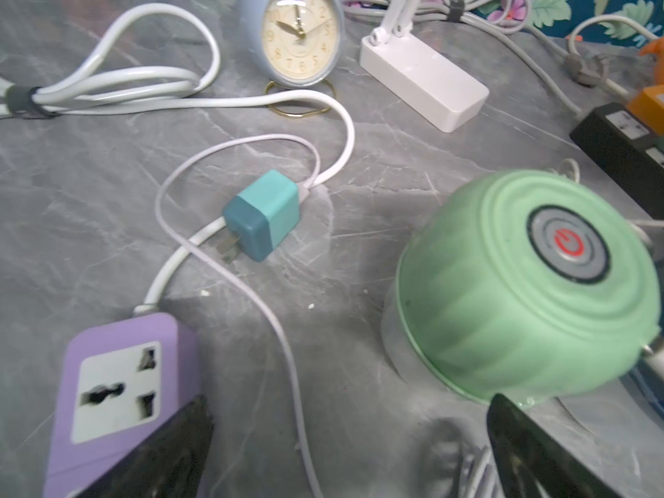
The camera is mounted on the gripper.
Question: would 3 inches of forward travel leave the gripper short of the teal plug adapter
Answer: Yes.

Question: In the wrist camera image, does the gripper need to move up or down to point straight at the green grinder?
Answer: up

Question: Work out how far left or right the green grinder is from the claw. Use inches. Use signs: + is right.
Answer: 2.1

Question: Along the tool's pointing axis, how far past the tip is the green grinder in inches?
Answer: 0.3

Question: Horizontal and vertical move so the jaws point at the teal plug adapter in inches? Positive means right and down.
Answer: [-2.2, -1.2]

